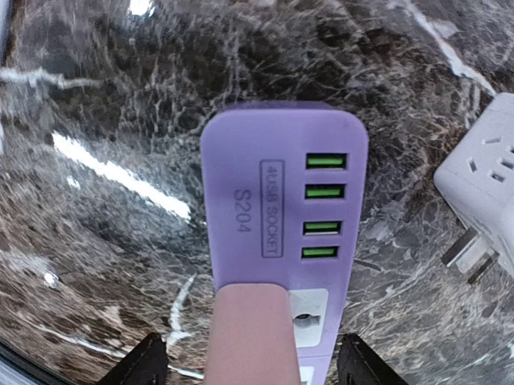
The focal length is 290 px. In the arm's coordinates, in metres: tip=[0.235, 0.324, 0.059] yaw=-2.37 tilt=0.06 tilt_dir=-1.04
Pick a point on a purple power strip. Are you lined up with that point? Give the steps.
Purple power strip: at (255, 145)
Going straight down, the gripper lands at: (252, 277)
Offset right in the picture ≈ 0.000 m
Offset up in the picture ≈ 0.068 m
Picture right, in the arm's axes = (cos(yaw), sin(yaw)) = (cos(-2.37), sin(-2.37)) = (-0.717, -0.697)
Picture up, in the arm's axes = (-sin(yaw), cos(yaw)) = (0.697, -0.717)
Move = offset right × picture right + offset up × picture up = 0.000 × (-0.717, -0.697) + 0.068 × (0.697, -0.717) = (0.047, -0.049) m
New position = tip + move = (0.235, 0.324) + (0.047, -0.049) = (0.282, 0.275) m
Length of the move = √(0.047² + (-0.049)²) = 0.068 m
Lined up (within 0.02 m)? 0.068 ≥ 0.02, so no
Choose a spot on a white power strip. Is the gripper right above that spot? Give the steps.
White power strip: at (483, 179)
Going straight down, the gripper lands at: (252, 277)
Offset right in the picture ≈ 0.083 m
Offset up in the picture ≈ 0.060 m
Picture right, in the arm's axes = (cos(yaw), sin(yaw)) = (cos(-2.37), sin(-2.37)) = (-0.717, -0.697)
Picture up, in the arm's axes = (-sin(yaw), cos(yaw)) = (0.697, -0.717)
Move = offset right × picture right + offset up × picture up = 0.083 × (-0.717, -0.697) + 0.060 × (0.697, -0.717) = (-0.018, -0.101) m
New position = tip + move = (0.235, 0.324) + (-0.018, -0.101) = (0.217, 0.223) m
Length of the move = √((-0.018)² + (-0.101)²) = 0.103 m
Lined up (within 0.02 m)? 0.103 ≥ 0.02, so no
